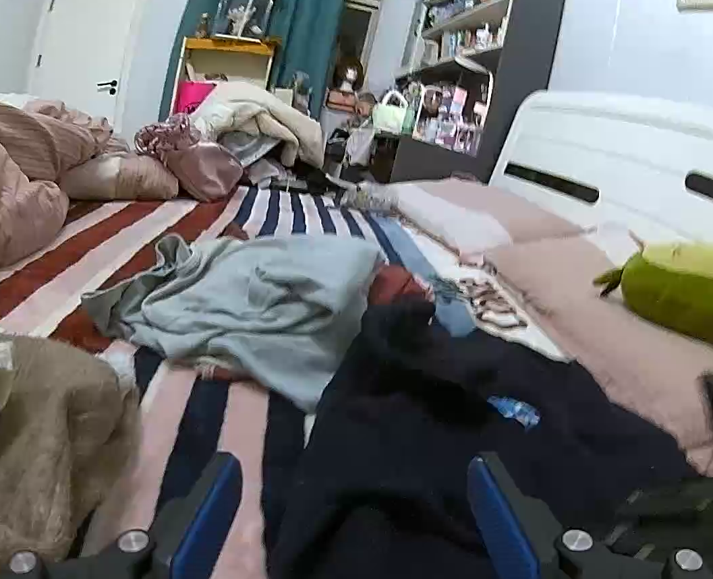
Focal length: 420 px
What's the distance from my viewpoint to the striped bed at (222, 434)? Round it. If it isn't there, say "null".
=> ~11 in
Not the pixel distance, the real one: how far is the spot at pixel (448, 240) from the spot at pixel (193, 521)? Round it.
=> ~41 in
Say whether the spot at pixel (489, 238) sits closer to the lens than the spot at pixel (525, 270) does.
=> nope
